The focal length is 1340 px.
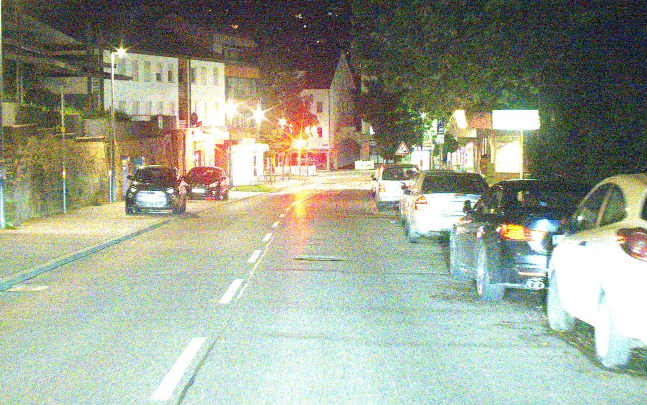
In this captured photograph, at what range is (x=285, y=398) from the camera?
352 inches

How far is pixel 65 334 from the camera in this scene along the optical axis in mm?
12642

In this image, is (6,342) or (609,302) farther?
(6,342)

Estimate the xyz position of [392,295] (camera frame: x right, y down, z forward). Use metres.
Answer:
(0.85, 1.13, 16.51)

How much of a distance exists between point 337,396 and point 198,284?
8.97m

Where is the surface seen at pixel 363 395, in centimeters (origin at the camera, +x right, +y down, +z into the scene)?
(28, 130, 912)

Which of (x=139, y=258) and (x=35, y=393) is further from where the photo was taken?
(x=139, y=258)

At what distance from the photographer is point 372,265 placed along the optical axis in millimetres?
21034

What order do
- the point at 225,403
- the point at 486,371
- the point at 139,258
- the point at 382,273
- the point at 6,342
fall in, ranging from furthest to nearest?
the point at 139,258, the point at 382,273, the point at 6,342, the point at 486,371, the point at 225,403

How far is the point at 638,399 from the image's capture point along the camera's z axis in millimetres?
9155

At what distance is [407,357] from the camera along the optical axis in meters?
10.9

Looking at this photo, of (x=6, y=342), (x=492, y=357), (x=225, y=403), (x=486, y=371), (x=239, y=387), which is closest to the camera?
(x=225, y=403)

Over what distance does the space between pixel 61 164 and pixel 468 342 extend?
96.8 feet

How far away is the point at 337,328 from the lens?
12.8m

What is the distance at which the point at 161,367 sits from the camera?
33.6 ft

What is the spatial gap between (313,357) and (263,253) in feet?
43.0

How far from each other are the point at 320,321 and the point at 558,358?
9.86 feet

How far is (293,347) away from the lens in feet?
37.3

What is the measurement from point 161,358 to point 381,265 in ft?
34.4

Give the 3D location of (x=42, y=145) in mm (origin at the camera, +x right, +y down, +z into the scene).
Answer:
(-7438, -1481, 35459)

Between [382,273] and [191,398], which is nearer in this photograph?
[191,398]

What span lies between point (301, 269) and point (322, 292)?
348cm

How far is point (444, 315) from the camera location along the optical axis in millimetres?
14179
